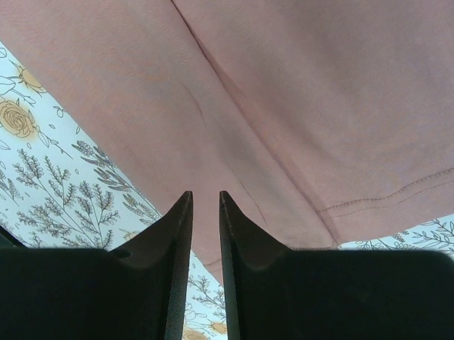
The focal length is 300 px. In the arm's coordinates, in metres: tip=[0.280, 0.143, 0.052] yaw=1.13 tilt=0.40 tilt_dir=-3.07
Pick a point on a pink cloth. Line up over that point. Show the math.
Pink cloth: pixel (292, 91)
Spot straight below the gripper: (219, 157)
Offset right in the picture ≈ 0.037 m
Offset up in the picture ≈ 0.044 m
Picture right, in the arm's axes = (cos(yaw), sin(yaw)) = (cos(1.13), sin(1.13)) = (0.427, 0.904)
Picture up, in the arm's axes = (-sin(yaw), cos(yaw)) = (-0.904, 0.427)
Move = offset right · picture right + offset up · picture up = 0.037 · (0.427, 0.904) + 0.044 · (-0.904, 0.427) = (-0.024, 0.052) m
Target = tip + move = (0.280, 0.143) + (-0.024, 0.052) = (0.256, 0.195) m
Distance to move = √((-0.024)² + 0.052²) = 0.057 m
Lined up before moving (within 0.02 m)? 0.057 ≥ 0.02, so no
